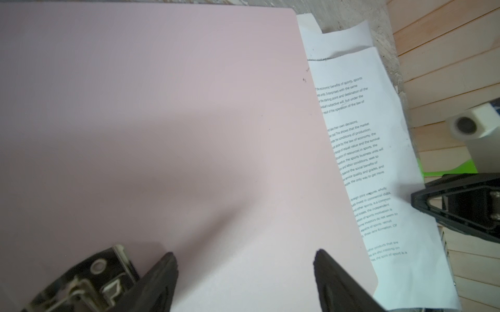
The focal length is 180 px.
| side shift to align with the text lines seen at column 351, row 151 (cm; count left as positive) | -14 |
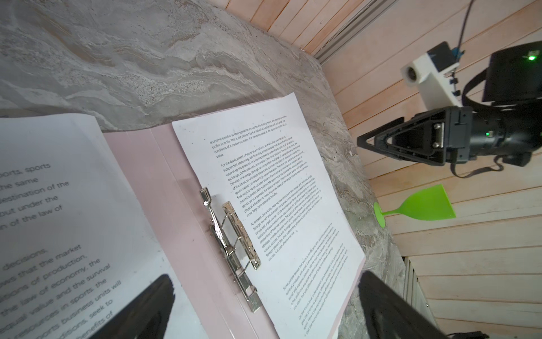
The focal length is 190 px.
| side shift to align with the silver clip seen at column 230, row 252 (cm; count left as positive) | 3 |
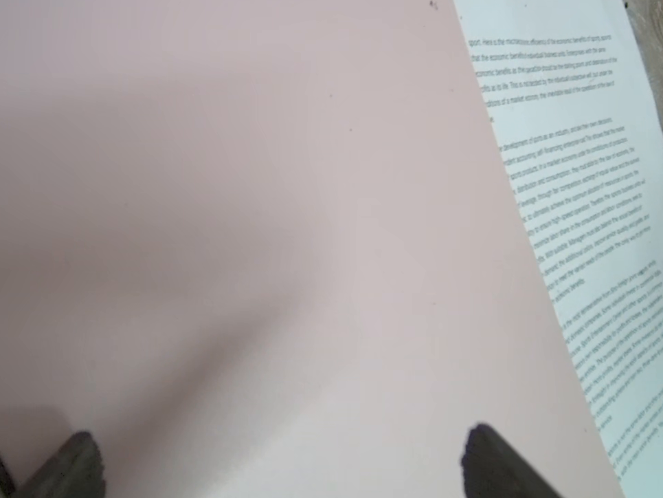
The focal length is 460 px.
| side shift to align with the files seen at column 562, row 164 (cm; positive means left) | -15 |
